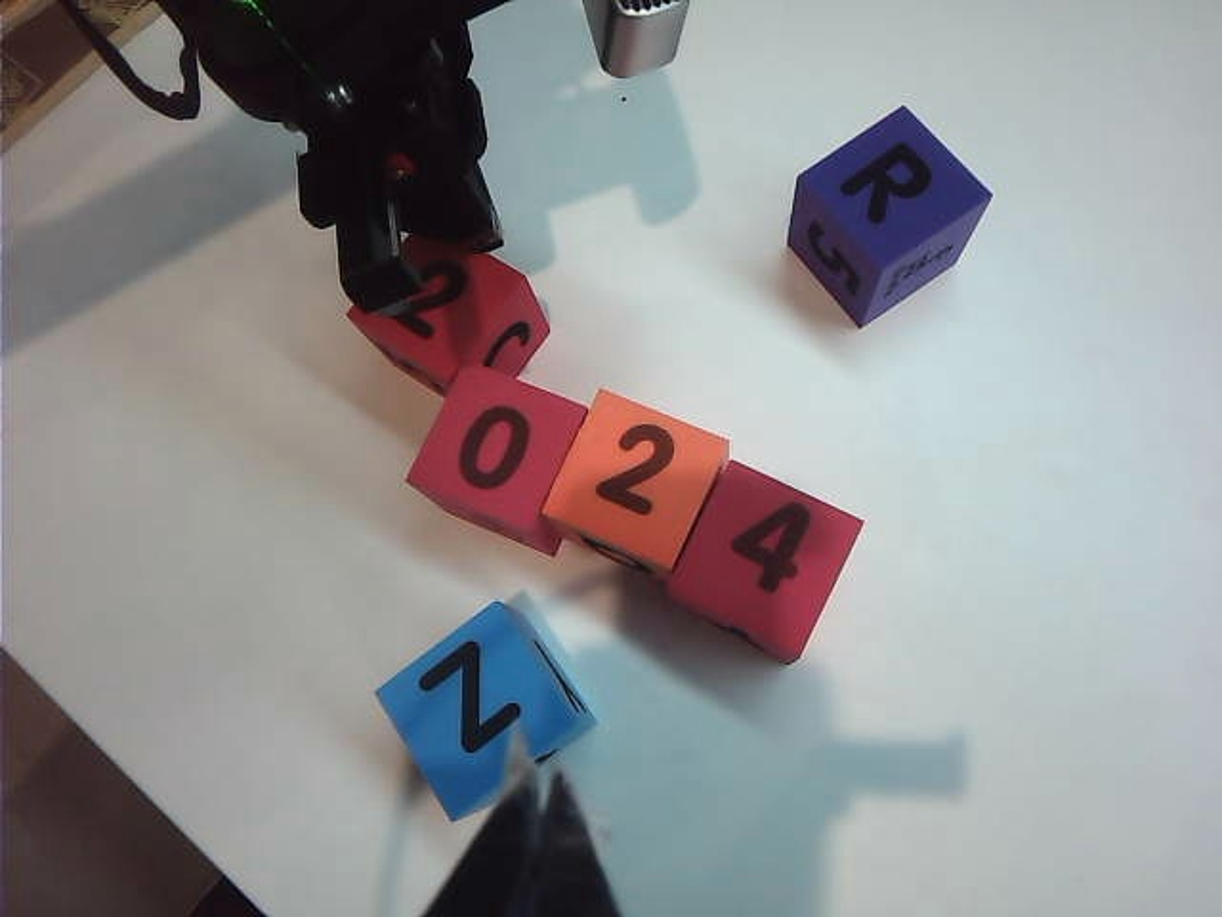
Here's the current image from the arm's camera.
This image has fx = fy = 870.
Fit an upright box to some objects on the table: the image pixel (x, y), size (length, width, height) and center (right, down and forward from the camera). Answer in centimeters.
- blue cube: [890, 211]; [5.5, 5.4, 5.1]; [10.7, -9.0, 34.5] cm

